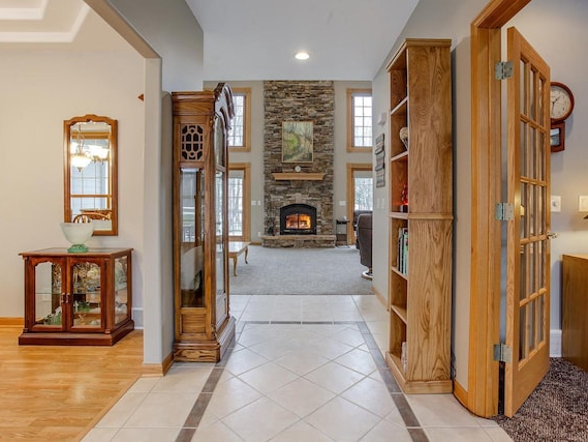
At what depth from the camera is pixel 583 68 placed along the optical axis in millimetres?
2510

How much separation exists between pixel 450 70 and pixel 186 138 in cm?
175

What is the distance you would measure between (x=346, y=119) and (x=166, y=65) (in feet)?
24.9

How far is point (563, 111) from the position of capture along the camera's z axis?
98.0 inches

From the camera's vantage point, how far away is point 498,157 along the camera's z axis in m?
1.80

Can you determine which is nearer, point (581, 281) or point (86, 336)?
point (581, 281)

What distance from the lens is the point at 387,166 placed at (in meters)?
3.74

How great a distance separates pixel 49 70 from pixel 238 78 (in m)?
2.07

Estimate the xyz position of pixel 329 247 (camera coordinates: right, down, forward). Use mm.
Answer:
(884, 673, 9008)

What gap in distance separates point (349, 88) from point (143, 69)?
23.5 feet

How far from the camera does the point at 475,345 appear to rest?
1.86 meters

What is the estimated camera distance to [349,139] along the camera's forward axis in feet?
31.1

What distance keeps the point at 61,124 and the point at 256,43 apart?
6.45 ft

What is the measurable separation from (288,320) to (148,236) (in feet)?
5.50

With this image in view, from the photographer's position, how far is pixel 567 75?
2516 millimetres

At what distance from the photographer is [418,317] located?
6.91 ft

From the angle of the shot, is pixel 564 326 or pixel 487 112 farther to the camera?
pixel 564 326

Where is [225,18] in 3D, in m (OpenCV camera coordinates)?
(-0.58, -1.71, 3.05)

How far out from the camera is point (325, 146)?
30.6 feet

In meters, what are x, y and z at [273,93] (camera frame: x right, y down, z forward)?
(-0.54, -3.31, 9.36)

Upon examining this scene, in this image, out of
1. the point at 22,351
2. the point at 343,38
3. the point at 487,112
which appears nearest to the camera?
the point at 487,112

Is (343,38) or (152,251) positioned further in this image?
(343,38)

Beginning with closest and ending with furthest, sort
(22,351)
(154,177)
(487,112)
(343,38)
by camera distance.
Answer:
(487,112) → (154,177) → (22,351) → (343,38)
